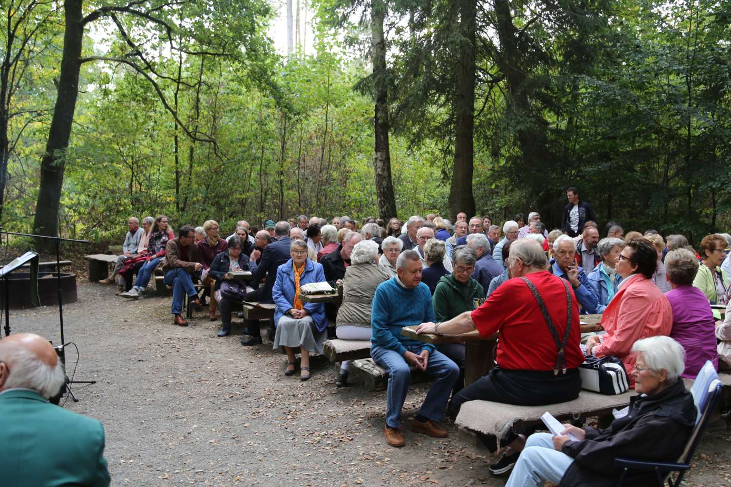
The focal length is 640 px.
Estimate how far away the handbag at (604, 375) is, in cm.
429.7
